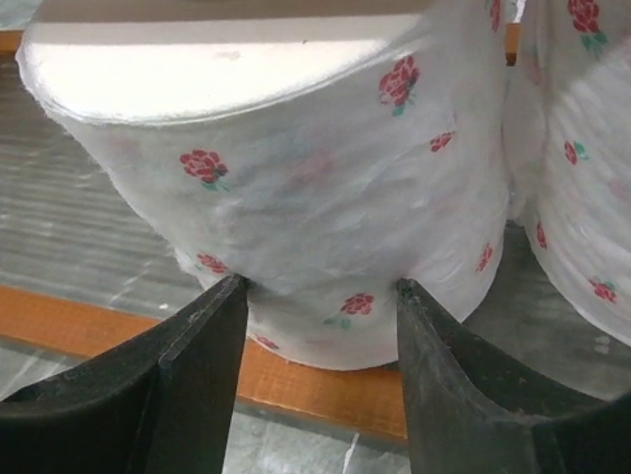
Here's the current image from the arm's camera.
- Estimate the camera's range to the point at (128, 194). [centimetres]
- 12.5 centimetres
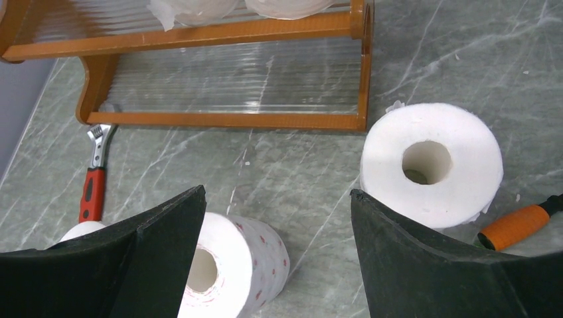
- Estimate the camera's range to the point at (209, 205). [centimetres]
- 42.0 centimetres
